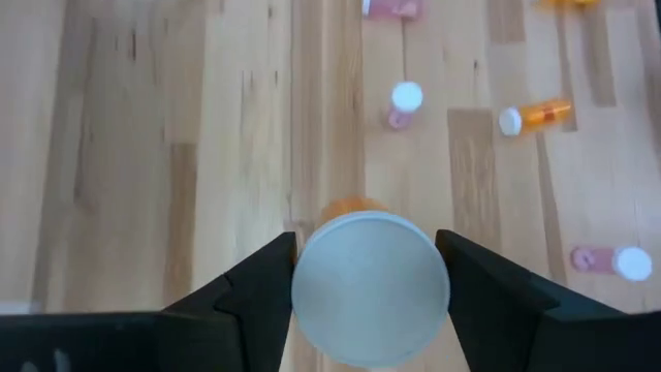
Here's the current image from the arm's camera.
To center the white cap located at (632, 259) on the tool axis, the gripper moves 229 millimeters to the right and 89 millimeters down.
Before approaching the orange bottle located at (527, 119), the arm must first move 184 millimeters to the right and 7 millimeters up.
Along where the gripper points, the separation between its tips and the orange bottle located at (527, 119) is 243 millimeters.
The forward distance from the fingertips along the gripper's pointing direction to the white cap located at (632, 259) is 135 millimeters.
